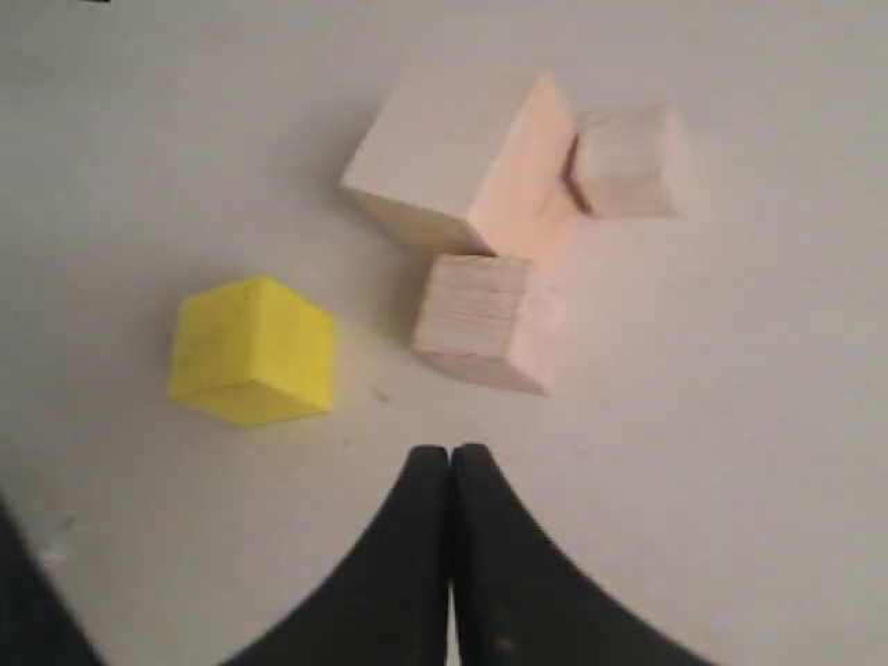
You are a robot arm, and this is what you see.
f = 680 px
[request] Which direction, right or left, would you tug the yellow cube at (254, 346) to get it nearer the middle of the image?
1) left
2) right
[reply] 2)
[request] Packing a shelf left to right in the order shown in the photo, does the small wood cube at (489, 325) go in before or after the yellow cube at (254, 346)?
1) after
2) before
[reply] 1)
